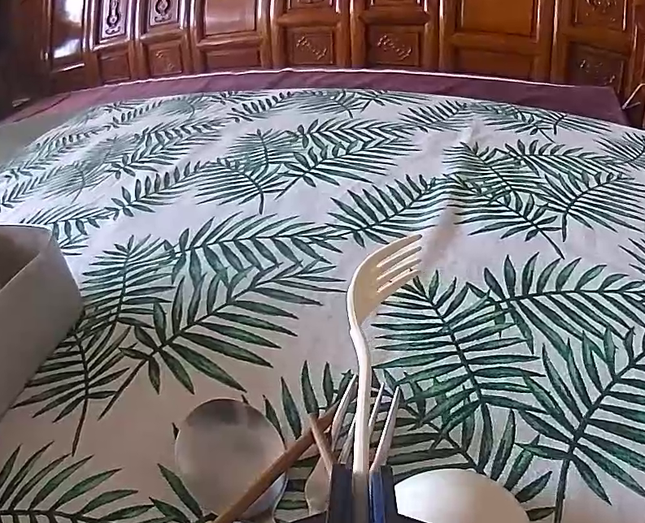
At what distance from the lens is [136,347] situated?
0.253 m

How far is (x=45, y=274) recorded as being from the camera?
0.249 m

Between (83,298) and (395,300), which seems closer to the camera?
(395,300)

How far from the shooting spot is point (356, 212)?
343 millimetres

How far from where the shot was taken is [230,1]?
1274 mm

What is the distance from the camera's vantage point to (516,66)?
1054mm

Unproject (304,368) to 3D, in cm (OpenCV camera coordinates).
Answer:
(-0.8, 4.9, 22.9)

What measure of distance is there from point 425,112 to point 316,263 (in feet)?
0.966

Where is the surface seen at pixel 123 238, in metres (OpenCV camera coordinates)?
(-0.147, -0.022, 0.353)

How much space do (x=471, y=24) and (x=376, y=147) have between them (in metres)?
0.833

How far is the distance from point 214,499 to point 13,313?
15.0cm

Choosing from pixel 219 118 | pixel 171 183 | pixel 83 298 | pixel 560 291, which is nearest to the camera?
pixel 560 291

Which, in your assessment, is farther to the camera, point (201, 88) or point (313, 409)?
point (201, 88)

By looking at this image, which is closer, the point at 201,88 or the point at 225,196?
the point at 225,196

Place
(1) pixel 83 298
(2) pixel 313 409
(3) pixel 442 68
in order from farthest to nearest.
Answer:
(3) pixel 442 68
(1) pixel 83 298
(2) pixel 313 409

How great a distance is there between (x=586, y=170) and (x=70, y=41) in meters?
1.781

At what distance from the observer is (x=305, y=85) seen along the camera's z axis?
1.070 metres

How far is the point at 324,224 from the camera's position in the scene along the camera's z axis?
33.3 centimetres

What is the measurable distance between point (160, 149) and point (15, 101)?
166.6 centimetres

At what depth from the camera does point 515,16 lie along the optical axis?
101.3 cm

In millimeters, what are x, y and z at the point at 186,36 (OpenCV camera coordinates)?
(-408, -690, 1363)

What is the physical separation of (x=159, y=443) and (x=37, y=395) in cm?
9.0

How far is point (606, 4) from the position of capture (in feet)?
2.993
